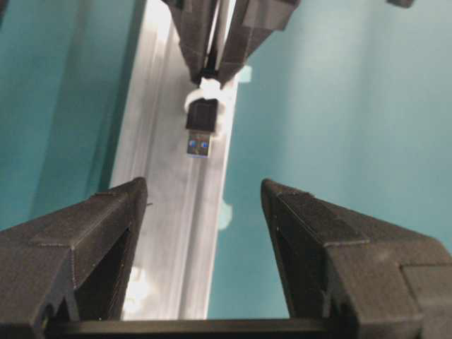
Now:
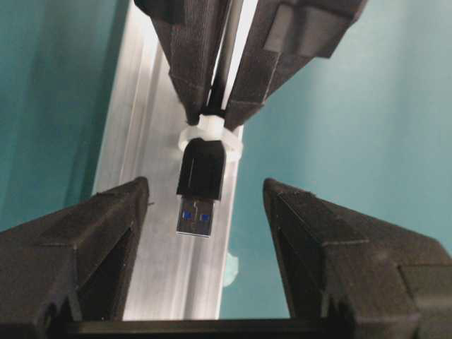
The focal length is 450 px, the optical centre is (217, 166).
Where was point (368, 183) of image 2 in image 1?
[336, 149]
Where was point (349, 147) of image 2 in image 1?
[321, 121]
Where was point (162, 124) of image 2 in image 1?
[171, 98]
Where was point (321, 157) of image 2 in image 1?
[298, 128]
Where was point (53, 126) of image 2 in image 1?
[83, 103]
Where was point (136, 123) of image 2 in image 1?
[150, 98]
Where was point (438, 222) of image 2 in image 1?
[395, 181]
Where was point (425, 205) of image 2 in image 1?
[384, 168]
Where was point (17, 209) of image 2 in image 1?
[55, 167]
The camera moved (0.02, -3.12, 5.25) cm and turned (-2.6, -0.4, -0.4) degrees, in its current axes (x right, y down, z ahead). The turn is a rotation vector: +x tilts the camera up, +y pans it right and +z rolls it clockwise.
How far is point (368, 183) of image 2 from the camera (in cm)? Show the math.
In image 1: (336, 149)
Lens distortion: small
Without the rotation = (336, 149) rotated by (2.6, 0.4, 0.4) degrees = (340, 129)
Parallax in y = 129 − 183 = -54 px
Pixels from centre = 129 − 166 = -37 px
Depth = (focal length × move down − pixels from centre × move ahead) / parallax = (450 × (-3.12) − (-37) × 5.25) / (-54) = (-1404 − (-194.25)) / (-54) = -1209.75 / (-54) = 22.4 cm
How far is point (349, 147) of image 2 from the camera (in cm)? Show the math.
In image 1: (321, 121)
Lens distortion: small
Without the rotation = (321, 121) rotated by (2.6, 0.4, 0.4) degrees = (325, 101)
Parallax in y = 101 − 147 = -46 px
Pixels from centre = 101 − 166 = -65 px
Depth = (focal length × move down − pixels from centre × move ahead) / parallax = (450 × (-3.12) − (-65) × 5.25) / (-46) = (-1404 − (-341.25)) / (-46) = -1062.75 / (-46) = 23.1 cm
